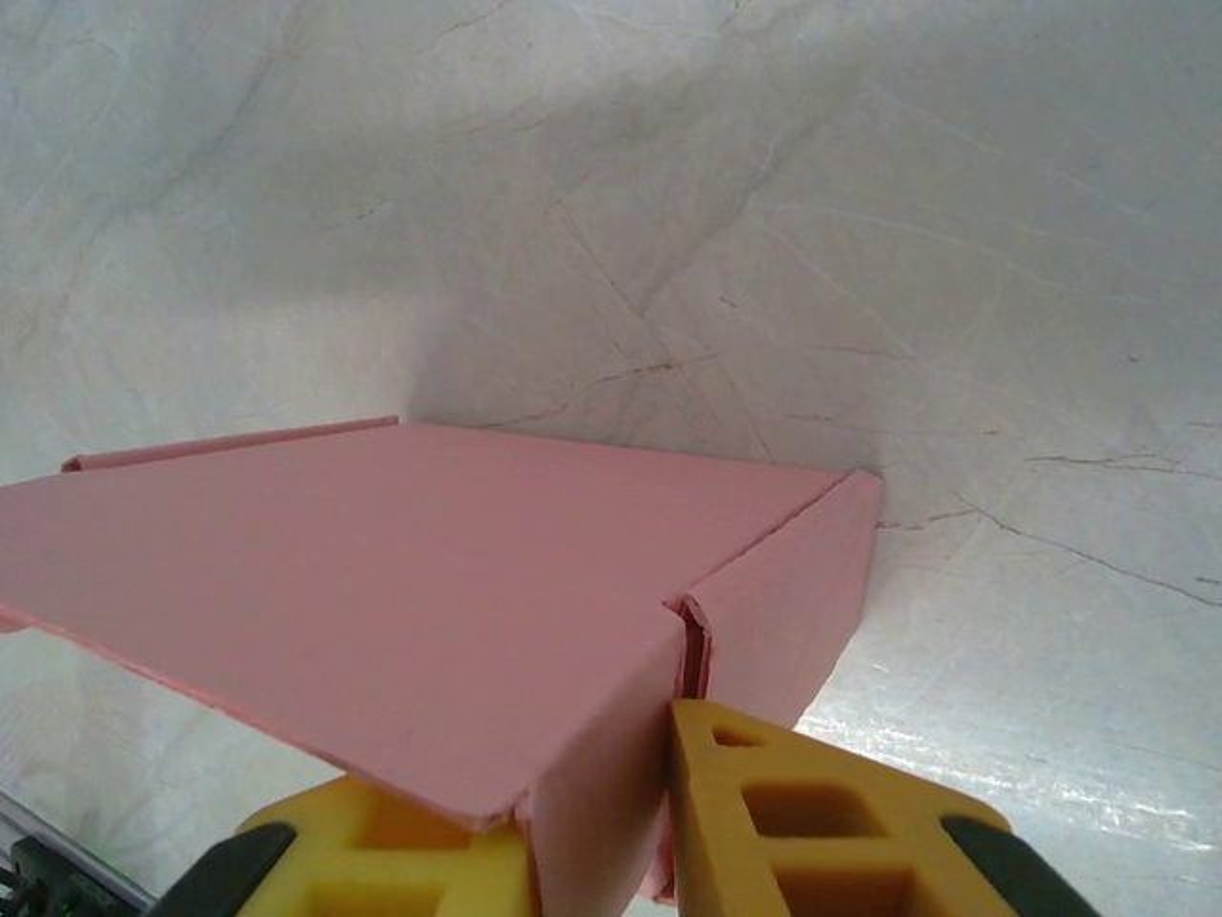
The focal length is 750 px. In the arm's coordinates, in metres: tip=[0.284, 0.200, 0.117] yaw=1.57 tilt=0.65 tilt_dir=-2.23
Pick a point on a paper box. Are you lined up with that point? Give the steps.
Paper box: at (468, 616)
Spot straight below the gripper: (835, 571)
Offset right in the picture: about -0.017 m
Offset up in the picture: about 0.015 m (measured in the arm's xy plane; from this camera angle, the point appears below the landing spot)
Picture right, in the arm's axes = (cos(yaw), sin(yaw)) = (cos(1.57), sin(1.57)) = (0.001, 1.000)
Picture up, in the arm's axes = (-sin(yaw), cos(yaw)) = (-1.000, 0.001)
Move = offset right * picture right + offset up * picture up = -0.017 * (0.001, 1.000) + 0.015 * (-1.000, 0.001) = (-0.015, -0.017) m
New position = tip + move = (0.284, 0.200) + (-0.015, -0.017) = (0.269, 0.183) m
Distance to move = sqrt((-0.015)^2 + (-0.017)^2) = 0.023 m
Lined up (within 0.02 m)? 0.023 >= 0.02, so no
